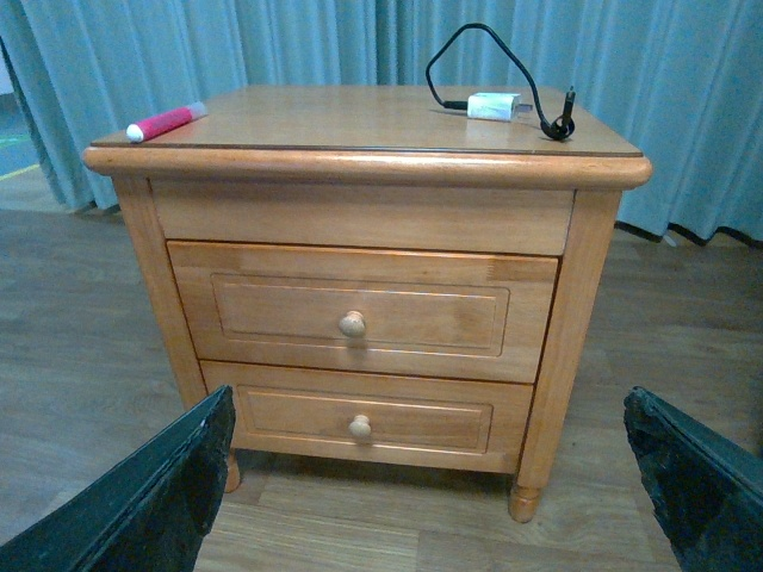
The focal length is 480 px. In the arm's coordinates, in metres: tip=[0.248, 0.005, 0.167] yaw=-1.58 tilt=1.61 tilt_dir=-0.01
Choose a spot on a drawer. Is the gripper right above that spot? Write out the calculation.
Drawer: at (275, 312)
Going straight down, the gripper lands: below the image
Gap right in the image ~ -0.128 m
Gap up in the image ~ 0.354 m
Image right, in the arm's axes = (cos(yaw), sin(yaw)) = (cos(-1.58), sin(-1.58)) = (-0.009, -1.000)
Image up, in the arm's axes = (-sin(yaw), cos(yaw)) = (1.000, -0.009)
Move = gap right * image right + gap up * image up = -0.128 * (-0.009, -1.000) + 0.354 * (1.000, -0.009) = (0.355, 0.125) m
Target = tip + move = (0.248, 0.005) + (0.355, 0.125) = (0.603, 0.130) m
Length of the move = sqrt(0.355**2 + 0.125**2) = 0.376 m
Lined up (within 0.02 m)? 0.376 >= 0.02, so no
